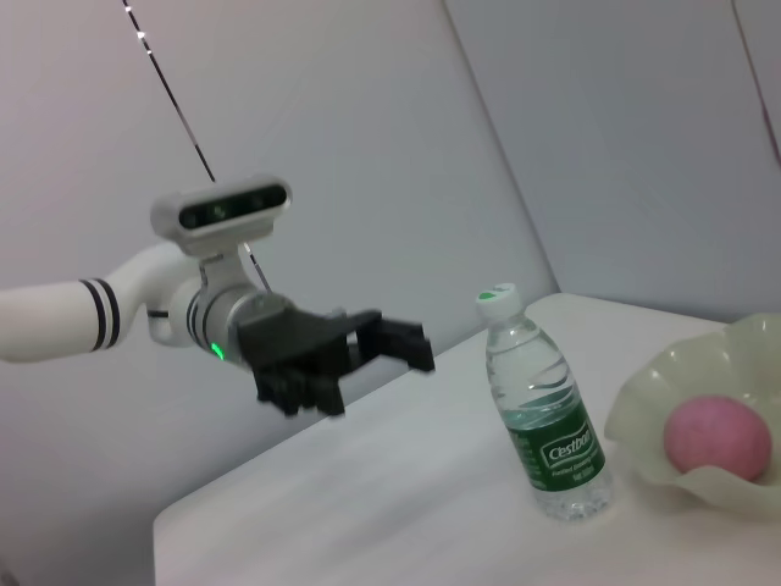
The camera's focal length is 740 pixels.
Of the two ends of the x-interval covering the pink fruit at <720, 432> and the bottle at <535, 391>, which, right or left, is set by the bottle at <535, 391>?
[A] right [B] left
B
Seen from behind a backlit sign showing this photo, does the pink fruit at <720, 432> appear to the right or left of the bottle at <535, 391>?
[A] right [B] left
B
